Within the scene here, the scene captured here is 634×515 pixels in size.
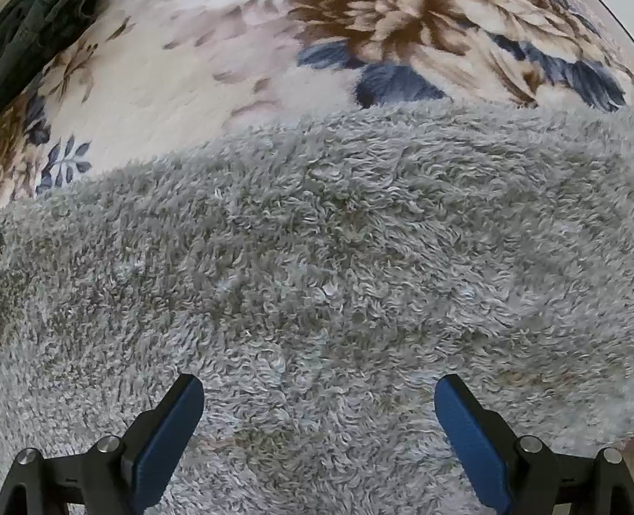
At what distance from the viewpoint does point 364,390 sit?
20.6 cm

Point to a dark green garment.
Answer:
(20, 45)

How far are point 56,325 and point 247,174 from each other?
0.757 feet

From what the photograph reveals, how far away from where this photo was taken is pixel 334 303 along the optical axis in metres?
0.219

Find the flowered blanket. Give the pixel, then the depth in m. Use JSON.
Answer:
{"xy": [221, 45], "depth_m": 0.254}

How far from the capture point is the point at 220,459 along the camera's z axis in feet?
0.651

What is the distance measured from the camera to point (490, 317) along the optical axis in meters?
0.212

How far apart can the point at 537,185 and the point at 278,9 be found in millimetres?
304

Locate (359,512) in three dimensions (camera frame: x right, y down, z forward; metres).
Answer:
(0.033, 0.200, 0.192)

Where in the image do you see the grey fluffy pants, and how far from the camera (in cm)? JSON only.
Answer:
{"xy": [326, 277], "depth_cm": 22.2}

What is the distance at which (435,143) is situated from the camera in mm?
233

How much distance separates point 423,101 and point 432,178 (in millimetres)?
74

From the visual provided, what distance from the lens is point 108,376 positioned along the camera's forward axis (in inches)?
8.49

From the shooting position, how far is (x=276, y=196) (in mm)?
231

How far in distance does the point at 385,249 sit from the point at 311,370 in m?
0.099

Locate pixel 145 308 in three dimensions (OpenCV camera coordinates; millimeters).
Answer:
(-135, 38, 224)

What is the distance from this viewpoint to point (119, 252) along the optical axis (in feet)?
0.758
